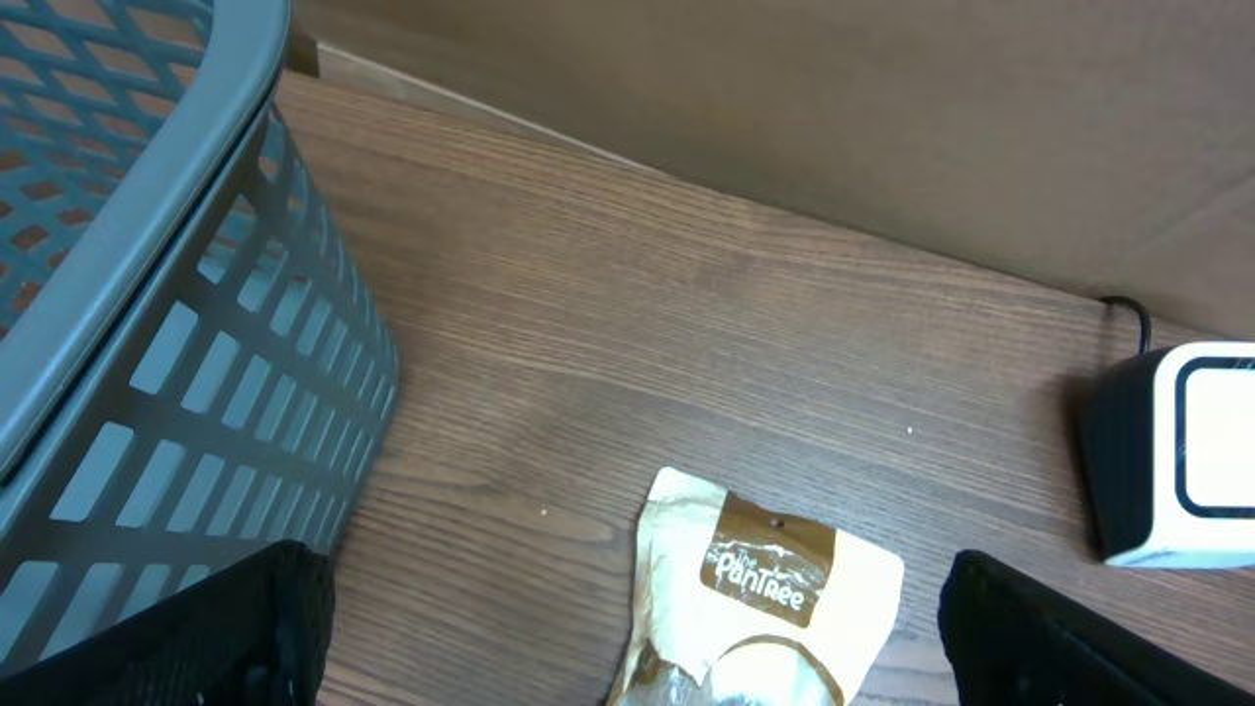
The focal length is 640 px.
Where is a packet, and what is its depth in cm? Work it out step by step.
Position in the image: (765, 595)
Edge pixels: (636, 586), (891, 629)
Span in the image = sqrt((891 - 636)^2 + (629 - 586)^2) = 259 px
Actual span ≈ 14.8 cm
Depth = focal length * actual span / span in the image = 640 * 14.8 / 259 = 36.6 cm
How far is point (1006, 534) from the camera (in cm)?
39.2
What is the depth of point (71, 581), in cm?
16.5
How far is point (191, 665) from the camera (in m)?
0.069
